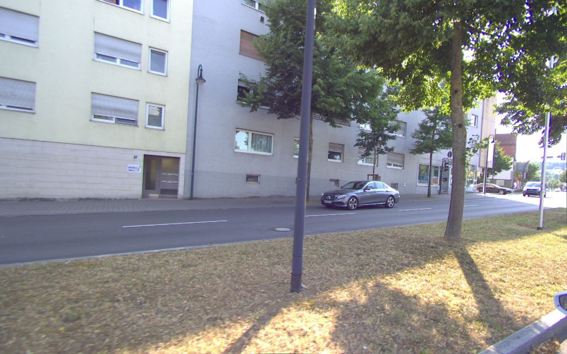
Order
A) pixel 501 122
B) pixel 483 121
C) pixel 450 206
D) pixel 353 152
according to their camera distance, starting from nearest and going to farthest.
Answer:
pixel 450 206 → pixel 501 122 → pixel 353 152 → pixel 483 121

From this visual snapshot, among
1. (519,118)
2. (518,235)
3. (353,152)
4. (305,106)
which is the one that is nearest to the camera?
(305,106)

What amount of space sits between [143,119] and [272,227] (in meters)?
9.94

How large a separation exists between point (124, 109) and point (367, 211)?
12.3 metres

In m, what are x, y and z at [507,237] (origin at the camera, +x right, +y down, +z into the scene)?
(5.45, 1.38, 7.15)

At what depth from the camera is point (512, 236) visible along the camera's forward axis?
7246 mm

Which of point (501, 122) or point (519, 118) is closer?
point (519, 118)

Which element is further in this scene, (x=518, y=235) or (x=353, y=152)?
(x=353, y=152)

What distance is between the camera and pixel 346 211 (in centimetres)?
1250

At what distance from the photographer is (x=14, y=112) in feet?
38.7

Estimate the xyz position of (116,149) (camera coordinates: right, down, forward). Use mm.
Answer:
(-8015, -1354, 13794)

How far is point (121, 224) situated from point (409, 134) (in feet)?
81.8

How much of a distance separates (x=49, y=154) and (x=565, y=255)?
1714 cm

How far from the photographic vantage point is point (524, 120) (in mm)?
14557

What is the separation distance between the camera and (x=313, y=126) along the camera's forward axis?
66.7 feet

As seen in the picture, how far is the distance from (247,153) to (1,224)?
11.4m

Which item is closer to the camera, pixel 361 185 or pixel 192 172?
pixel 192 172

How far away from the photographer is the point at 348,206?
1471 cm

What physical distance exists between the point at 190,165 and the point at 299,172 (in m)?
13.2

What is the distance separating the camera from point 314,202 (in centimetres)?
1629

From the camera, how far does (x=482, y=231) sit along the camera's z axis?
7830mm

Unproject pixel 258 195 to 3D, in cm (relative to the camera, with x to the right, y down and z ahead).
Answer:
(-168, 98, 1806)

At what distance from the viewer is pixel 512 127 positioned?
15007 millimetres
